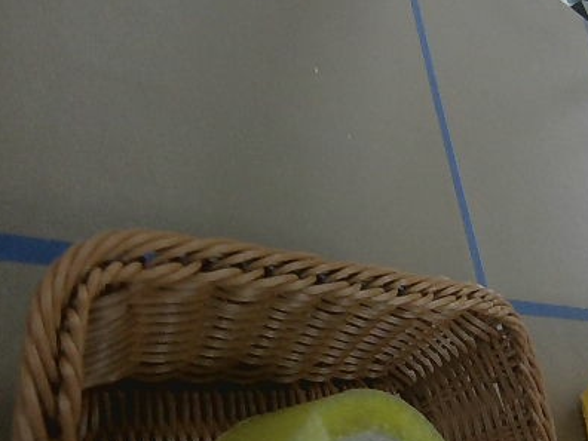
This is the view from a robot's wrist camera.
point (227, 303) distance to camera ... 10in.
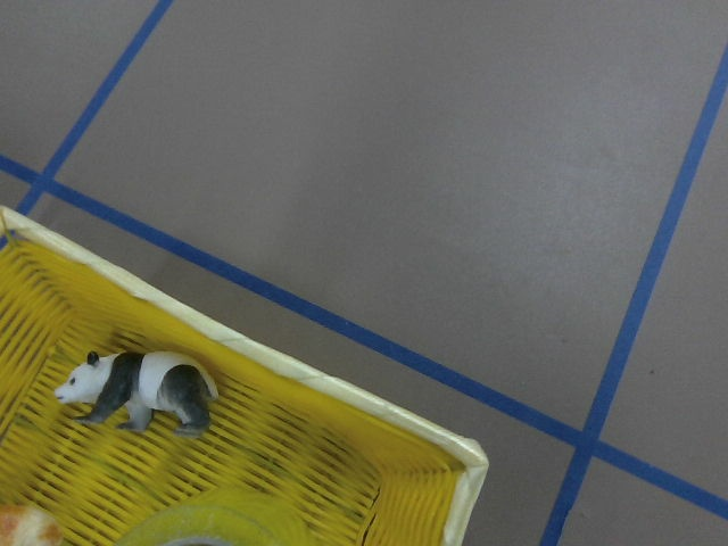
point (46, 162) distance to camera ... 15in.
